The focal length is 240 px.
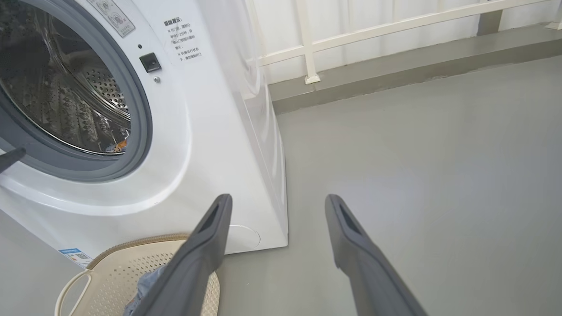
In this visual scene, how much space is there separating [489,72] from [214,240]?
131.2 centimetres

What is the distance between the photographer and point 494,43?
1020 millimetres

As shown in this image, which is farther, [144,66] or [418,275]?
[418,275]

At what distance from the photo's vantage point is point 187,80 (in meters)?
0.301

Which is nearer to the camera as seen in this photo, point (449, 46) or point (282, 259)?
point (282, 259)

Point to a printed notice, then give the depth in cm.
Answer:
[183, 38], 27.2 cm

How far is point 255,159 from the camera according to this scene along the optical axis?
0.380 meters

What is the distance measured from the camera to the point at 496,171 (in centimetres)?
58.8

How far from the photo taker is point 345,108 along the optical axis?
3.368 ft

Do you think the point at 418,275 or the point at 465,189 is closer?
the point at 418,275

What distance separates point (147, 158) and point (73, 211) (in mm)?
217

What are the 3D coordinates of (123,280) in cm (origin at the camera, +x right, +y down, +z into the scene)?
(-35.5, 27.7, 50.5)

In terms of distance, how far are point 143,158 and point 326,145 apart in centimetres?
59.9

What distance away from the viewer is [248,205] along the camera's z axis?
0.441 meters

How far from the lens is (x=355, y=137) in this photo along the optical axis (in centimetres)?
84.2

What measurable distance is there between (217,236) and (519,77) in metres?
1.270

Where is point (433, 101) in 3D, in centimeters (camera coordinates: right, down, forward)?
(56.9, -21.1, 91.0)

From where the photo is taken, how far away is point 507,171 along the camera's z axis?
22.75 inches
